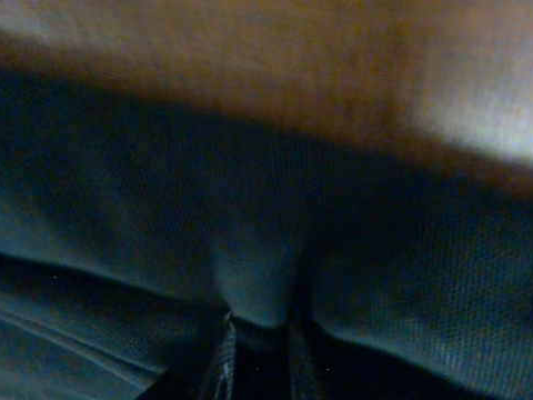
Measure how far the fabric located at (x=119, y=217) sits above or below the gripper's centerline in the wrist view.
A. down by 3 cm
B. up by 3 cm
B.
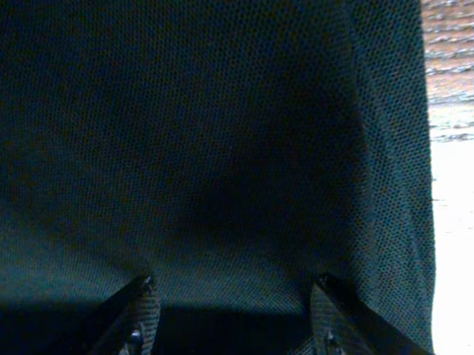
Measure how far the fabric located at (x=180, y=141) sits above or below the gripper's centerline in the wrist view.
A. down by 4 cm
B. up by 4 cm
B.
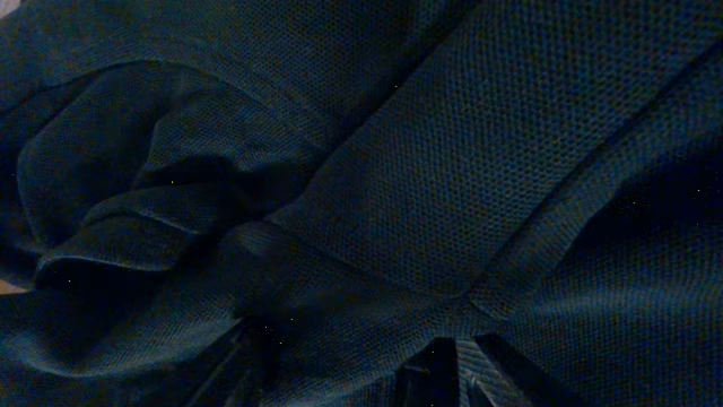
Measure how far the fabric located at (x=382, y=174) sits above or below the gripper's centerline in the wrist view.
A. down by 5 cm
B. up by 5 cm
B.
